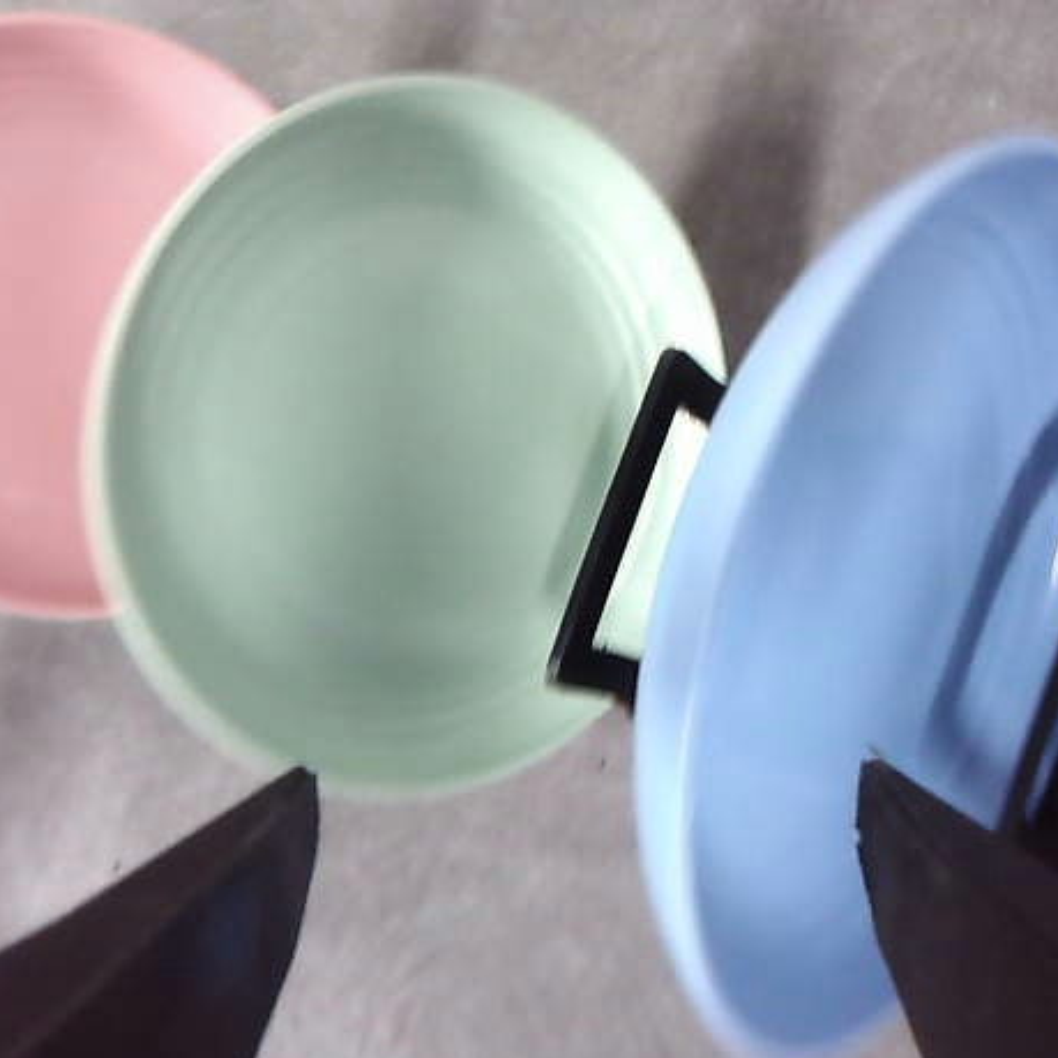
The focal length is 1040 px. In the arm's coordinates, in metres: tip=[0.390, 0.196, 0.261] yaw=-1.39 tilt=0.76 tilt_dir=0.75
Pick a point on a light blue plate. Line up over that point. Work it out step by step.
Light blue plate: at (920, 448)
Going straight down, the gripper lands at: (711, 805)
Error right in the image ≈ 0.024 m
Error up in the image ≈ 0.078 m
Image right, in the arm's axes = (cos(yaw), sin(yaw)) = (cos(-1.39), sin(-1.39)) = (0.180, -0.984)
Image up, in the arm's axes = (-sin(yaw), cos(yaw)) = (0.984, 0.180)
Move = error right * image right + error up * image up = 0.024 * (0.180, -0.984) + 0.078 * (0.984, 0.180) = (0.081, -0.010) m
Goal = tip + move = (0.390, 0.196) + (0.081, -0.010) = (0.471, 0.186) m
Length of the move = sqrt(0.081^2 + (-0.010)^2) = 0.082 m
Already lined up (within 0.02 m)? 0.082 >= 0.02, so no
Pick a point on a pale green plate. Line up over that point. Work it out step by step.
Pale green plate: at (388, 333)
Going straight down, the gripper lands at: (711, 805)
Error right in the image ≈ -0.121 m
Error up in the image ≈ 0.134 m
Image right, in the arm's axes = (cos(yaw), sin(yaw)) = (cos(-1.39), sin(-1.39)) = (0.180, -0.984)
Image up, in the arm's axes = (-sin(yaw), cos(yaw)) = (0.984, 0.180)
Move = error right * image right + error up * image up = -0.121 * (0.180, -0.984) + 0.134 * (0.984, 0.180) = (0.110, 0.143) m
Goal = tip + move = (0.390, 0.196) + (0.110, 0.143) = (0.500, 0.339) m
Length of the move = sqrt(0.110^2 + 0.143^2) = 0.180 m
Already lined up (within 0.02 m)? 0.180 >= 0.02, so no
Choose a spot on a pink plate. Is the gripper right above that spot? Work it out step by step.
Pink plate: at (14, 150)
Going straight down, the gripper lands at: (711, 805)
Error right in the image ≈ -0.256 m
Error up in the image ≈ 0.212 m
Image right, in the arm's axes = (cos(yaw), sin(yaw)) = (cos(-1.39), sin(-1.39)) = (0.180, -0.984)
Image up, in the arm's axes = (-sin(yaw), cos(yaw)) = (0.984, 0.180)
Move = error right * image right + error up * image up = -0.256 * (0.180, -0.984) + 0.212 * (0.984, 0.180) = (0.163, 0.290) m
Goal = tip + move = (0.390, 0.196) + (0.163, 0.290) = (0.553, 0.486) m
Length of the move = sqrt(0.163^2 + 0.290^2) = 0.333 m
Lined up (within 0.02 m)? 0.333 >= 0.02, so no
